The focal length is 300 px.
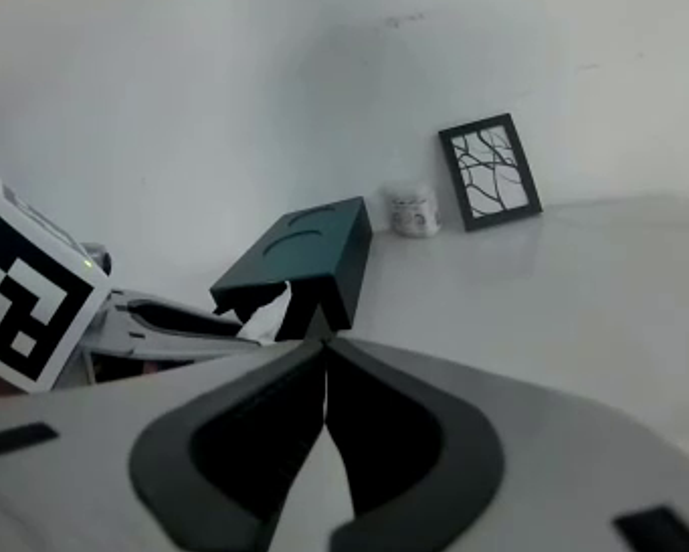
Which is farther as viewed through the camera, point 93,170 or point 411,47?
point 93,170

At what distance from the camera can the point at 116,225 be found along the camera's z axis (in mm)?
624

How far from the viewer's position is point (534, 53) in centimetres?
31.7

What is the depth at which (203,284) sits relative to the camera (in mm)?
640

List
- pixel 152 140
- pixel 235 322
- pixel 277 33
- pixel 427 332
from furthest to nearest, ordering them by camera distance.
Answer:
pixel 152 140 > pixel 277 33 > pixel 427 332 > pixel 235 322

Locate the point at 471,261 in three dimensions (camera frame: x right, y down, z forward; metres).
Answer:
(0.152, -0.012, 0.360)

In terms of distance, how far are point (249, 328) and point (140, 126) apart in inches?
20.56

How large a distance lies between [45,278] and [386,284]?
32.8 cm

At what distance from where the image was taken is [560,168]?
0.398 meters

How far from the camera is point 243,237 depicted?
56.2 cm

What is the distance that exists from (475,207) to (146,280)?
73.9 centimetres

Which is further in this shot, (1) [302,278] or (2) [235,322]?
(1) [302,278]

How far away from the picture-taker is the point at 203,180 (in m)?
0.514

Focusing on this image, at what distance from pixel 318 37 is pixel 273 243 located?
312mm

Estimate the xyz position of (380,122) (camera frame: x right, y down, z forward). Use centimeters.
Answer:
(5.7, -22.3, 40.9)

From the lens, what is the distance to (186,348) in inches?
6.60

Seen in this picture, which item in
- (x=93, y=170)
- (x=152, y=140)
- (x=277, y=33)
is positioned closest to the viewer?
(x=277, y=33)

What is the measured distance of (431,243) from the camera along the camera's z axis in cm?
42.2

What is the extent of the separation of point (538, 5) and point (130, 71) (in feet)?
2.372

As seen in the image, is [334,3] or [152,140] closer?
[334,3]

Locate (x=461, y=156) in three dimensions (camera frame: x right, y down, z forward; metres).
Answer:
(0.170, -0.161, 0.397)

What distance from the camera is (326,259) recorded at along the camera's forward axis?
314 mm

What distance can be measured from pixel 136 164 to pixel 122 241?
0.221 metres
